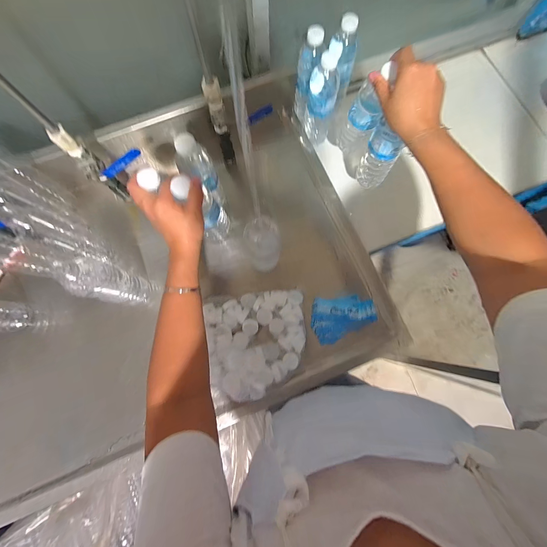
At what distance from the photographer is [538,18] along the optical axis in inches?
27.46

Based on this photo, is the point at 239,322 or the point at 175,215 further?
the point at 239,322

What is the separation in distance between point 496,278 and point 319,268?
31.2cm

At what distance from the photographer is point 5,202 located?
16.21 inches

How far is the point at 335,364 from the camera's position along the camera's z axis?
51.9 cm

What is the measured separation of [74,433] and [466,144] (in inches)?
54.63

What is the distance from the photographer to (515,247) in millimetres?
296

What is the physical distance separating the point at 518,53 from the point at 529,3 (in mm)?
110

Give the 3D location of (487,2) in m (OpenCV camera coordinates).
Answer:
(0.619, -0.783, 0.748)

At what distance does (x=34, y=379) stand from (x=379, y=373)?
138.4 centimetres

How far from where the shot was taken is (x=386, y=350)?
1.749ft

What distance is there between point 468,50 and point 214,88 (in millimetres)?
792

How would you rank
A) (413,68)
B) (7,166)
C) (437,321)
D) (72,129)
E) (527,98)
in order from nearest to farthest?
(413,68)
(7,166)
(72,129)
(527,98)
(437,321)

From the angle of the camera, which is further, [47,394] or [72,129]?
[47,394]

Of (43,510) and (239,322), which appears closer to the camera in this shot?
(239,322)

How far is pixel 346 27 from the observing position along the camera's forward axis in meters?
0.493

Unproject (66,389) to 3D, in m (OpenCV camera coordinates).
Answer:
(-0.560, 0.314, 0.700)

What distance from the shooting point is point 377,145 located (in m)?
0.456

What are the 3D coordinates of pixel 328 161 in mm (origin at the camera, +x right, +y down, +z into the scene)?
(142, -291, 670)

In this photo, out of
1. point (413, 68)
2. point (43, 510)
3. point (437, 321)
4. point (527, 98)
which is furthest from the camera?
point (437, 321)

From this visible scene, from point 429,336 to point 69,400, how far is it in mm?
1602

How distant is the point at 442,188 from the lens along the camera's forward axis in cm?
34.9

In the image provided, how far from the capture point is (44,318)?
616 mm
